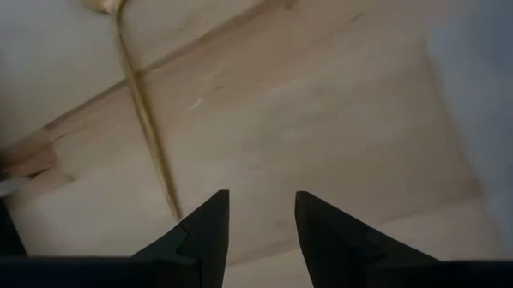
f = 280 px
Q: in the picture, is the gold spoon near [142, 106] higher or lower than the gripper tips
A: The gold spoon near [142, 106] is higher in the picture.
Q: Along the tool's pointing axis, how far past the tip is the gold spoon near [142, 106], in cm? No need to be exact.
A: 8 cm more.
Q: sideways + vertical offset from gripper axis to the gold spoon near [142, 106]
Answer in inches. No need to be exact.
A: It's 3 in to the left and 1 in up.
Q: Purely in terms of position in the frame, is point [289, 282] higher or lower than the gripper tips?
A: Point [289, 282] is lower in the frame.
